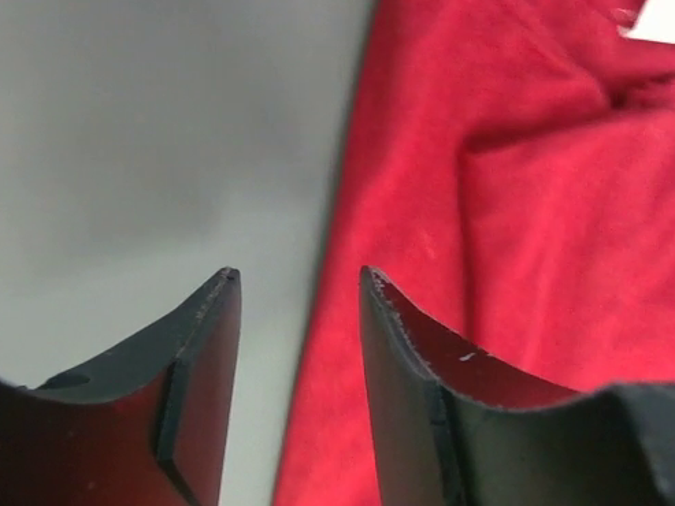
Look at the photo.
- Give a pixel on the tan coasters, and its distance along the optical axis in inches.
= Tan coasters not found.
